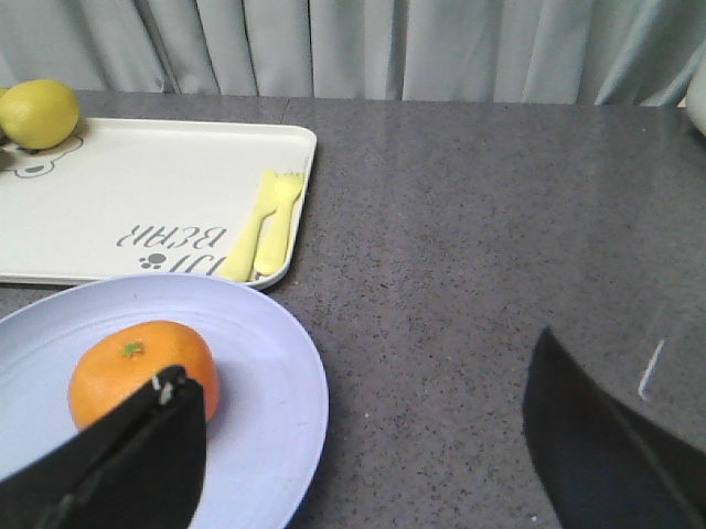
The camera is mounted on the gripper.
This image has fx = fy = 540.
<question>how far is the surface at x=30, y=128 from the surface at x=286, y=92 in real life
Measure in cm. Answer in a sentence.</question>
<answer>Measured in 3D, the distance from the surface at x=286, y=92 to the surface at x=30, y=128 is 29.2 cm.</answer>
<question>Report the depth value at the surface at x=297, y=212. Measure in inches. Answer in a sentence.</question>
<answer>The camera is separated from the surface at x=297, y=212 by 18.4 in.</answer>
